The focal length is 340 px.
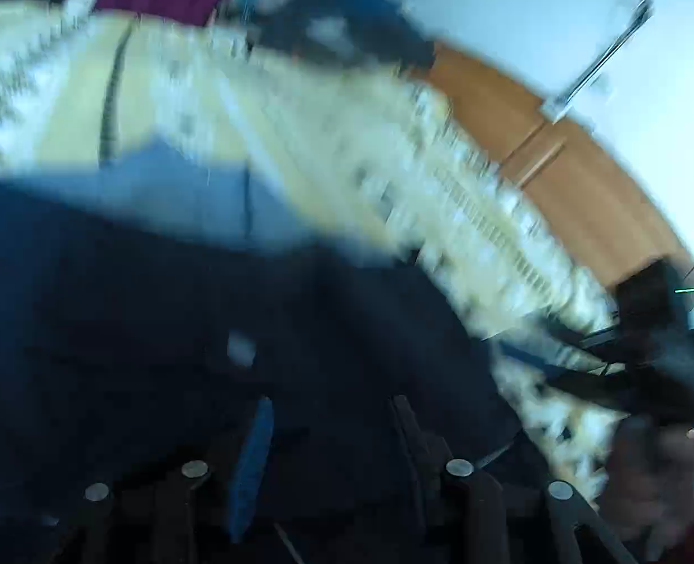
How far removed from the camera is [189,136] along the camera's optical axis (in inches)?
11.56

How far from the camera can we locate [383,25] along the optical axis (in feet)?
3.683

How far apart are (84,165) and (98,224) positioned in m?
0.069

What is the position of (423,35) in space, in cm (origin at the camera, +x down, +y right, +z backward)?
(-108.3, 33.6, -119.2)

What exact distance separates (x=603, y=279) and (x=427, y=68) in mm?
1047

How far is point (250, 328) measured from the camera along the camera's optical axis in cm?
17.9

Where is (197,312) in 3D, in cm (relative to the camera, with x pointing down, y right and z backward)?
(1.5, -7.7, -16.5)

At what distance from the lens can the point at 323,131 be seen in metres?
0.562

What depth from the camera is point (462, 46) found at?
3.750ft

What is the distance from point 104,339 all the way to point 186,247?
8.4 centimetres

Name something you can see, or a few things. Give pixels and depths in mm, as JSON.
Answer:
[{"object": "yellow patterned bedspread", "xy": [313, 129], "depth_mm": 536}, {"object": "wooden headboard", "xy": [576, 167], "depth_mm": 898}, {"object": "snap button", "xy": [241, 347], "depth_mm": 167}]

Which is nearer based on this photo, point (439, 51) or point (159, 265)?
point (159, 265)

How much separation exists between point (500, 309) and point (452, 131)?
718 millimetres

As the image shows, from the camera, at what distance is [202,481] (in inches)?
2.55

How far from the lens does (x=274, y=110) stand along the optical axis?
19.52 inches

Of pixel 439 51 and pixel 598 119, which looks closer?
pixel 598 119

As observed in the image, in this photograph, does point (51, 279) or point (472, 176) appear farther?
point (472, 176)

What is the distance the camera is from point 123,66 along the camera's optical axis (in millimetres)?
314
